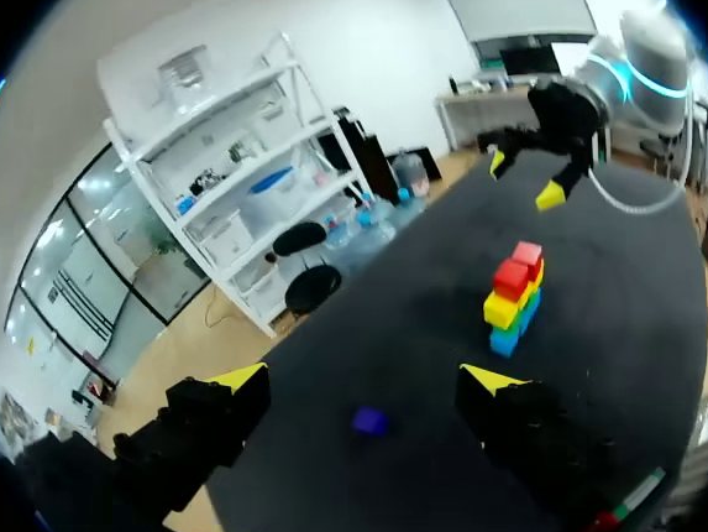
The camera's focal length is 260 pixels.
Point <202, 123> is how far from the purple cube located at <368, 422>? Answer in cm.
Roughly 190.5cm
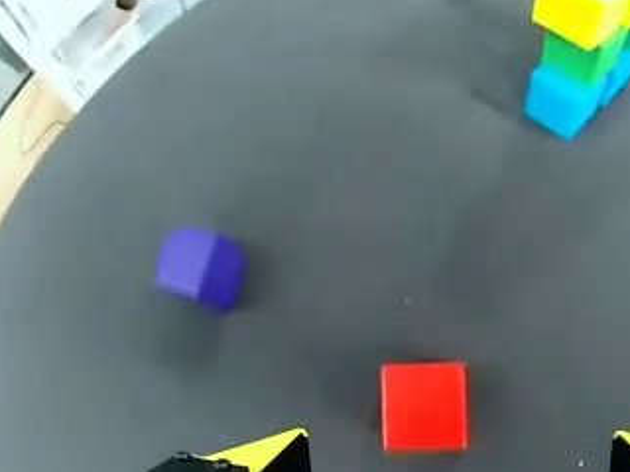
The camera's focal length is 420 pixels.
The purple cube located at <199, 268> is how far from point <117, 433>? Answer in cm.
Roughly 11.4cm
